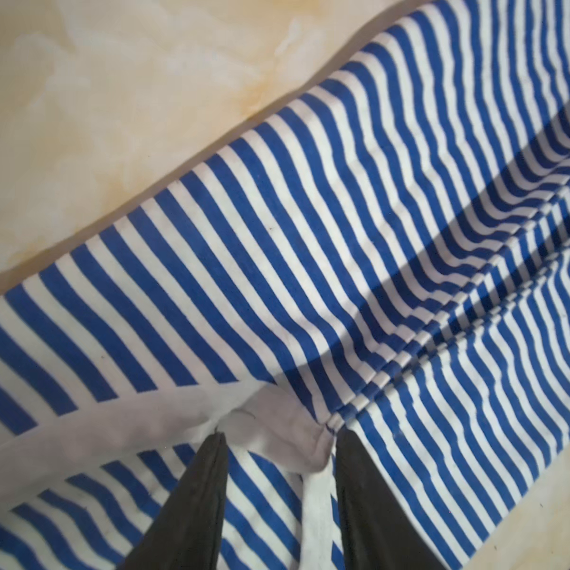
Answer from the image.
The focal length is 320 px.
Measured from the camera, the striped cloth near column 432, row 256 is thirteen centimetres away.
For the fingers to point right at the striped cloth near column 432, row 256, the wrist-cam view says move up.
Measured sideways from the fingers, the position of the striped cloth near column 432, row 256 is six centimetres to the right.
